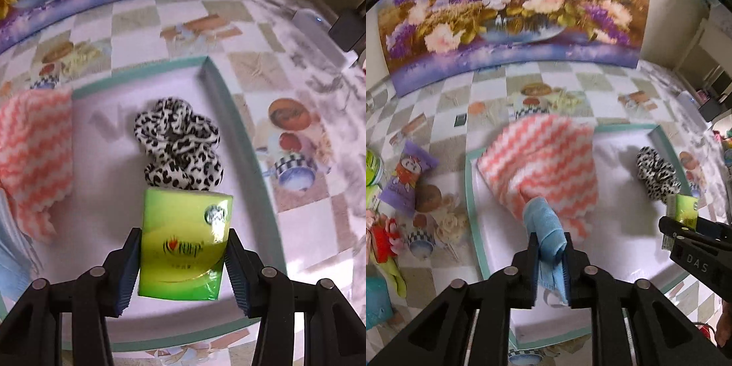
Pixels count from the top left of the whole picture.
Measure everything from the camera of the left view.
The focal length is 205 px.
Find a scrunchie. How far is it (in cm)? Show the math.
Pixel: (181, 144)
Endpoints: (144, 148), (219, 140)
Apparent span = √((219 - 144)² + (148 - 140)²) = 75 px
True span ≈ 5.7 cm
Distance from the camera = focal length · true span / apparent span = 205 · 5.7 / 75 = 15.6 cm
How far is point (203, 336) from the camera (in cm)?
12.3
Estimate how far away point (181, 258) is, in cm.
10.0
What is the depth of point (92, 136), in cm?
17.8
